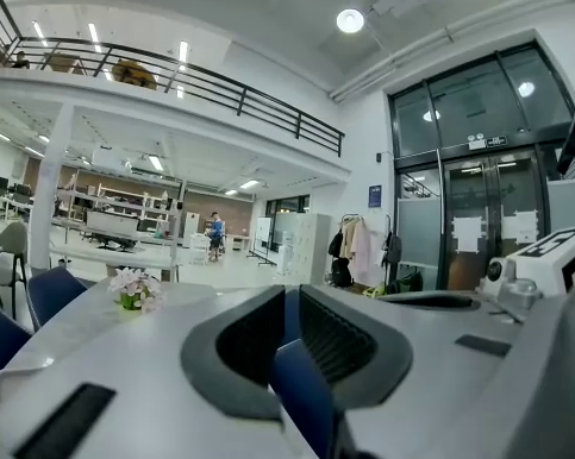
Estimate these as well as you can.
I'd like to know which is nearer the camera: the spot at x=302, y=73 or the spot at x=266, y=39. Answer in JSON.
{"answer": "spot at x=266, y=39"}
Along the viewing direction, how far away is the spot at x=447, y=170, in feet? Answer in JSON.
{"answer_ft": 8.0}
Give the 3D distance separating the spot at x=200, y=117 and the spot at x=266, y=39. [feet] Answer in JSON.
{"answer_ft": 8.5}
